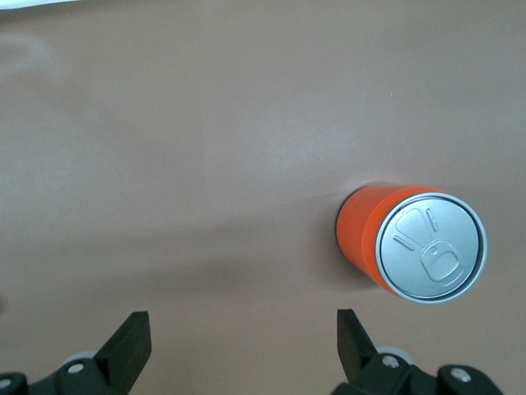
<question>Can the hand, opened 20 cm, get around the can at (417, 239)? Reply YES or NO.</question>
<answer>YES</answer>
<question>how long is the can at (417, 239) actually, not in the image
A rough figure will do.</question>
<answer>about 25 cm</answer>
